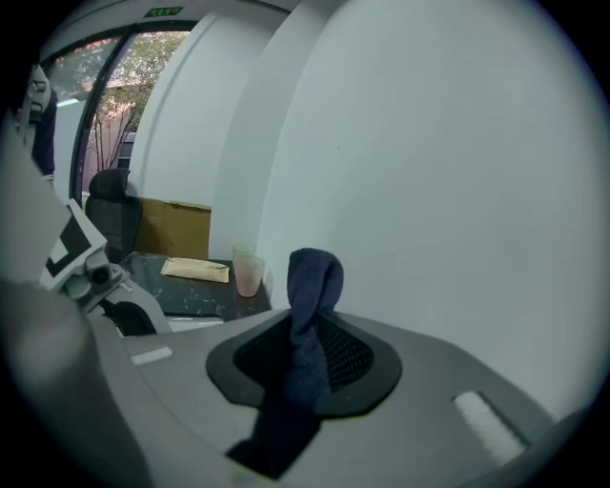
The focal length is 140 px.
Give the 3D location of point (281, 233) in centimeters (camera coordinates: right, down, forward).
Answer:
(-6.2, -1.7, 35.5)

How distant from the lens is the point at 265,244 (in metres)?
0.474

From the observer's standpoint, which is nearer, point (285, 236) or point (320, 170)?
point (320, 170)

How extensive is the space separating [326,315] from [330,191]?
0.552 feet

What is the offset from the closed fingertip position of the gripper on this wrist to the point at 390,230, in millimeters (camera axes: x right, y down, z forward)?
(84, -63, 16)

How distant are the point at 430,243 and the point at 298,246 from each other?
210 millimetres

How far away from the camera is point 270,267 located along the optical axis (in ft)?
1.344

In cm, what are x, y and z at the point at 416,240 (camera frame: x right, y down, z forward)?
(8.9, 0.0, 10.0)

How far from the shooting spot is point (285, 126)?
0.462m

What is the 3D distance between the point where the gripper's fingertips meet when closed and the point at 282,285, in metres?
0.225

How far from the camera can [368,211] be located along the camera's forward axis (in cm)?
14.6

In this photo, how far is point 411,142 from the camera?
10.3cm

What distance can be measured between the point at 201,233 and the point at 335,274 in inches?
35.69

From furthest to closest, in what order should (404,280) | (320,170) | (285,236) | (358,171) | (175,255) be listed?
(175,255) > (285,236) > (320,170) > (358,171) > (404,280)

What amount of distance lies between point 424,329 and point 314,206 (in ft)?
0.707

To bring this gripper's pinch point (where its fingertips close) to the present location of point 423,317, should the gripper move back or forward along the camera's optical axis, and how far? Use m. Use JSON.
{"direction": "back", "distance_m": 0.023}

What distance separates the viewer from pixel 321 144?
0.775 feet

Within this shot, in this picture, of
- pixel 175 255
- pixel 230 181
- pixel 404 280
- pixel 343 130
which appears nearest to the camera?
pixel 404 280

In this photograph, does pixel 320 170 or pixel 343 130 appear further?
pixel 320 170

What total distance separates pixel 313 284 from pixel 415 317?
0.087m

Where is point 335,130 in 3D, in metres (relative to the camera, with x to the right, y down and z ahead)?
(0.049, -0.185, 0.203)

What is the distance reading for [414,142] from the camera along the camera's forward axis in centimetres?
10.0

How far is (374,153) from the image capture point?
14.1 cm

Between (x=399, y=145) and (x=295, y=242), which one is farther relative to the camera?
(x=295, y=242)

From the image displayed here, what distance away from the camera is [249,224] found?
1.830ft

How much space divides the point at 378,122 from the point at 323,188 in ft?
0.396

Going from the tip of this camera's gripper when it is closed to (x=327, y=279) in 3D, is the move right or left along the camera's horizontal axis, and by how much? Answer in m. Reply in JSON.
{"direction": "right", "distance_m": 0.023}
